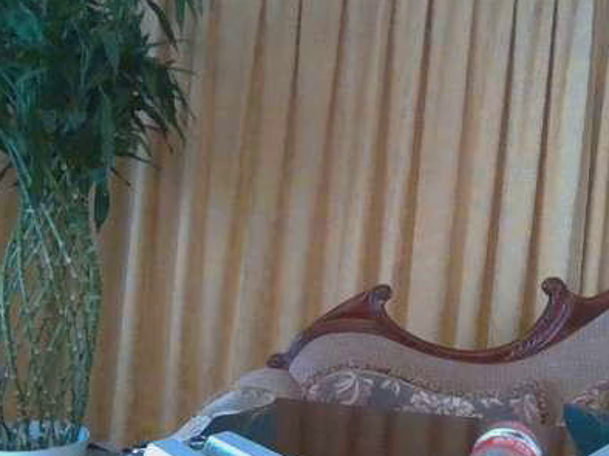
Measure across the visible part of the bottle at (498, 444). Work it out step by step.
Physical span ≈ 5.7 cm
Edge pixels: (475, 444), (538, 444)
Apparent span = 538 − 475 = 63 px
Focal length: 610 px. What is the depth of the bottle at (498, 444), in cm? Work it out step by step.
Depth = focal length × physical span ÷ apparent span = 610 × 5.7 ÷ 63 = 55.2 cm
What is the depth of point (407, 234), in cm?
251.1
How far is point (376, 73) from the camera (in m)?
2.48
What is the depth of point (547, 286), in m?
1.99
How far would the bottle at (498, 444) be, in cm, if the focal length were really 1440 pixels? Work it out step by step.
Depth = focal length × physical span ÷ apparent span = 1440 × 5.7 ÷ 63 = 130.3 cm
